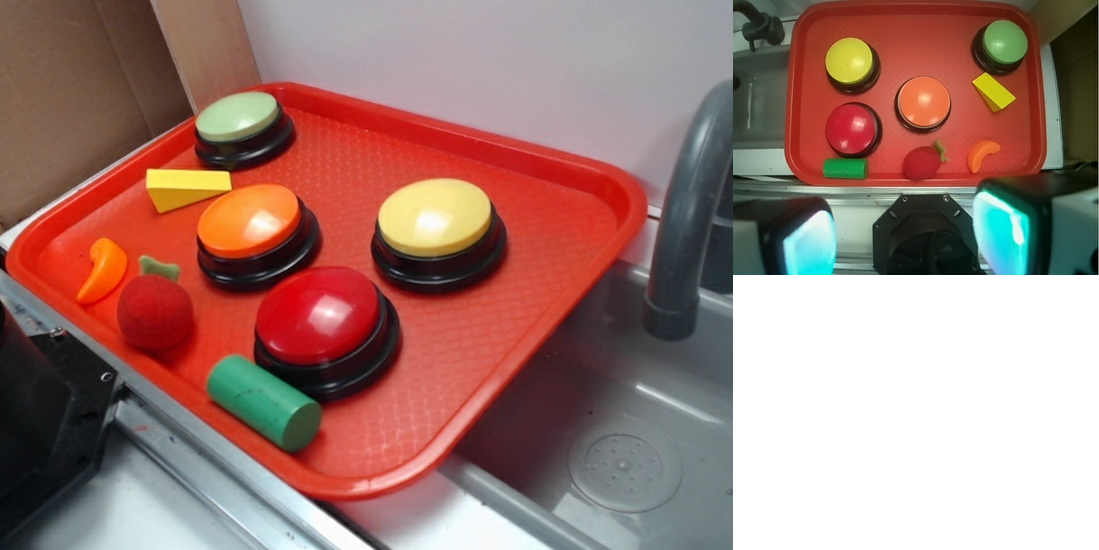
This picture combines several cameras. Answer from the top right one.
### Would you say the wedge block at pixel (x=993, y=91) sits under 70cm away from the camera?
Yes.

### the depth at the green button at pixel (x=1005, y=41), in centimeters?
Around 27.0cm.

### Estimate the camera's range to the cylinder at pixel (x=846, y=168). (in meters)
Around 0.264m.

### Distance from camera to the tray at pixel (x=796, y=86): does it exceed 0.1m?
Yes.

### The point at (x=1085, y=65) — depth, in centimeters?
Around 26.6cm.

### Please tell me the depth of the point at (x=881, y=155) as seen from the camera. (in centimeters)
Around 28.9cm.

